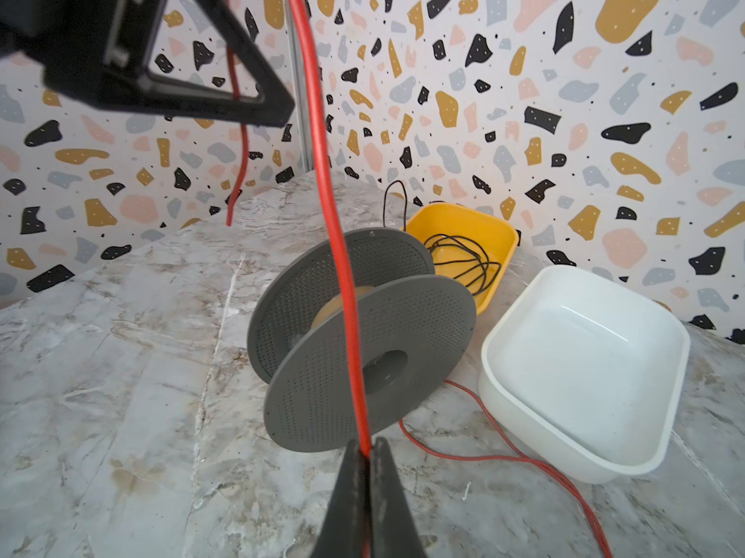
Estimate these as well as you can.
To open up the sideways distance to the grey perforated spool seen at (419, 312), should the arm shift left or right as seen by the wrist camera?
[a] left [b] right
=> a
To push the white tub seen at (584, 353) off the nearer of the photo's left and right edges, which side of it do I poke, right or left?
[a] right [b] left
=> b
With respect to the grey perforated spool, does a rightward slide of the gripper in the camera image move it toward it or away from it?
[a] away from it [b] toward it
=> b
